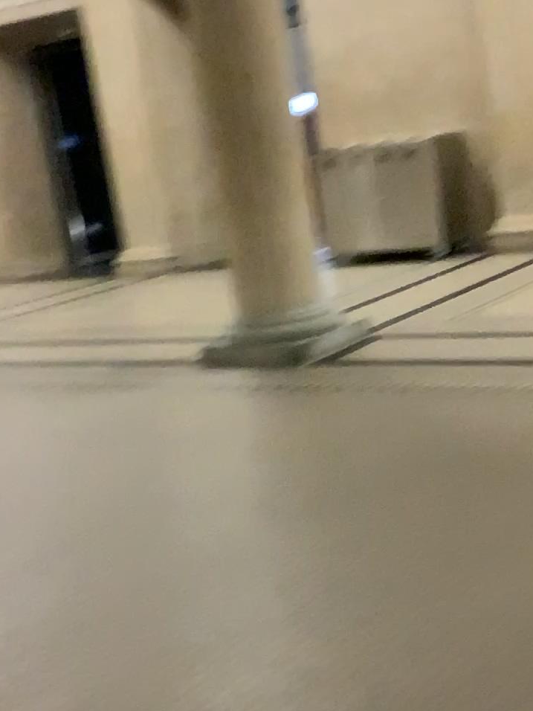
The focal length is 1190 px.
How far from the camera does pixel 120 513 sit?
179 inches

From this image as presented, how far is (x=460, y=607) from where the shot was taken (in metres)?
3.21

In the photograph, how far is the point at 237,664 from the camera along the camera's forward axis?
10.1 feet

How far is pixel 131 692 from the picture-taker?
3.03 metres

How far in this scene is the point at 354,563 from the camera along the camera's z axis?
12.0 ft

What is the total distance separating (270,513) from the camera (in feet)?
14.0
